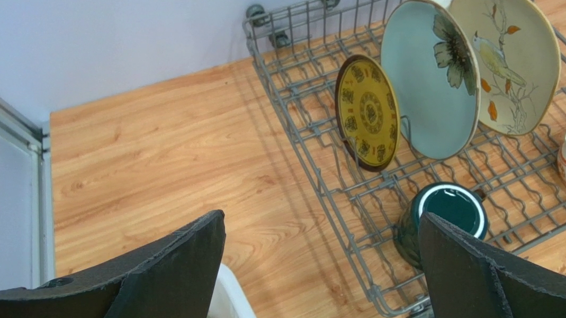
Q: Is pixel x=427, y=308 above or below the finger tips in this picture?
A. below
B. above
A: A
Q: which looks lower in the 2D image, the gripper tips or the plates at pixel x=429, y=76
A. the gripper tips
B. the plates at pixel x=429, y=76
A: A
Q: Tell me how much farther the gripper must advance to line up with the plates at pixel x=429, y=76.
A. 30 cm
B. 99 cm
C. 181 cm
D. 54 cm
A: A
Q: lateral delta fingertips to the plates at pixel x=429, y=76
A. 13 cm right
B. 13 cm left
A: A
